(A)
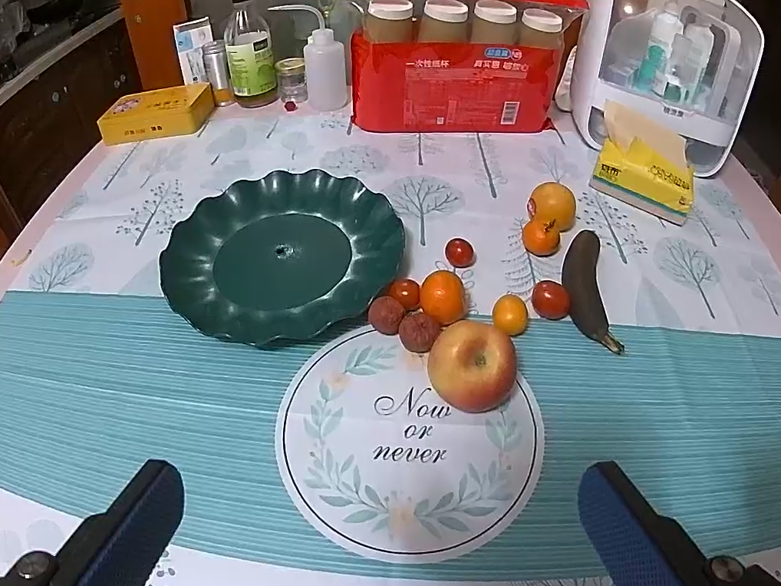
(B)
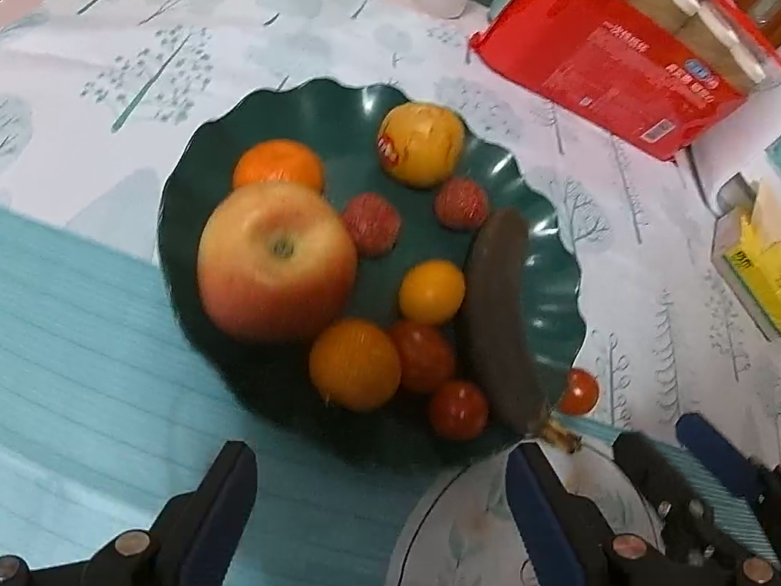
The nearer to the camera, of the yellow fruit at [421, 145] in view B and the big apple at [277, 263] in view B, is the big apple.
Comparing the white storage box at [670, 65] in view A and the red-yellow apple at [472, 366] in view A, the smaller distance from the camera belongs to the red-yellow apple.
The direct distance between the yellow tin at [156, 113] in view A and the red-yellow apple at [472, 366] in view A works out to 0.623 meters.
